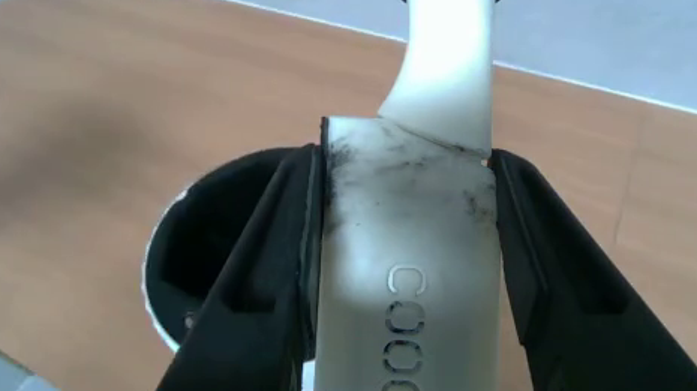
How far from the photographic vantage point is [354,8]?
0.731 meters

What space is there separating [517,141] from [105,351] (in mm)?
501

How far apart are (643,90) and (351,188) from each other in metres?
0.614

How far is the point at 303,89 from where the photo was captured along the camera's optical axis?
731 millimetres

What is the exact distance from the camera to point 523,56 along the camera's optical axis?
64.5 centimetres

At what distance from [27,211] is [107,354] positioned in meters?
0.253

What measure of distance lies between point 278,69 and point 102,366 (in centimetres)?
48.3

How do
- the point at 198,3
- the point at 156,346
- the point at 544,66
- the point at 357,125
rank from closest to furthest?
the point at 357,125 < the point at 156,346 < the point at 544,66 < the point at 198,3

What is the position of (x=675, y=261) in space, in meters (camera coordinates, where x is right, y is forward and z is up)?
(0.332, 0.483, -0.067)

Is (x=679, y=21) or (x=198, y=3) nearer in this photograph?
(x=679, y=21)

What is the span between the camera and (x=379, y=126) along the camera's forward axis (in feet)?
0.409

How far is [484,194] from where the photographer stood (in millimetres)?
120

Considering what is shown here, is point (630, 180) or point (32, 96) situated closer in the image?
point (630, 180)

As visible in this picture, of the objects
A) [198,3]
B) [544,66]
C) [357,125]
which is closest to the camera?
[357,125]

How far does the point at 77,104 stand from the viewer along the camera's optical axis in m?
0.766

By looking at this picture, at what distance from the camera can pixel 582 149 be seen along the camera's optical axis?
1.913 ft

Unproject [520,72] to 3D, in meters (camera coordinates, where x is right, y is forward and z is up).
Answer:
(0.240, 0.665, 0.171)

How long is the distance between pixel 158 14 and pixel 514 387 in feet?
2.826

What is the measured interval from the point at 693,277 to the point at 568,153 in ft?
0.617

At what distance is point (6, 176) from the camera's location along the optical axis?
66.5 centimetres

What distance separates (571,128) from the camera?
601mm

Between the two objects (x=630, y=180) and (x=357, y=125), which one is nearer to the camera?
(x=357, y=125)

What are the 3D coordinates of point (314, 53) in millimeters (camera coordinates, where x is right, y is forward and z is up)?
(-55, 775, 226)
